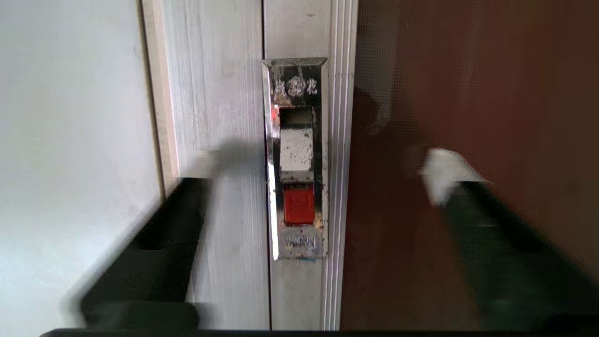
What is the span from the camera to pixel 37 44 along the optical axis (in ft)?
1.023

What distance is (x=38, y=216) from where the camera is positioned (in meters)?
0.366

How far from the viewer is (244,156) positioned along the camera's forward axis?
0.312 metres

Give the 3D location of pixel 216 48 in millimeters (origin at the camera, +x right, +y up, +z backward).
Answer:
(-79, 115, -285)

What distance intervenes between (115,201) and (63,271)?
128mm

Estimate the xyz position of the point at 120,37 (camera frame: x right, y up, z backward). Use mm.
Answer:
(-184, 136, -309)

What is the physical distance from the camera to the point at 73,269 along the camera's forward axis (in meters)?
0.385

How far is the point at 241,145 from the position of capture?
309mm

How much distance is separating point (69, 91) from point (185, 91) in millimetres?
136

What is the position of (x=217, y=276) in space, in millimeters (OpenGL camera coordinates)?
(-97, -123, -353)

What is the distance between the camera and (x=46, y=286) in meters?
0.393

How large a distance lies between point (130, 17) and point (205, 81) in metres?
0.104

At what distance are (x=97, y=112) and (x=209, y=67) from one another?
146 mm

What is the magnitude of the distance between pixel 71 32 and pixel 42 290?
0.326 meters

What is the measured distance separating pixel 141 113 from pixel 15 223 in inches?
8.58

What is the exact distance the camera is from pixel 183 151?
317 mm

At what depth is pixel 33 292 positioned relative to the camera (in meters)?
0.395

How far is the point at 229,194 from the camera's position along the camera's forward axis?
0.325 metres
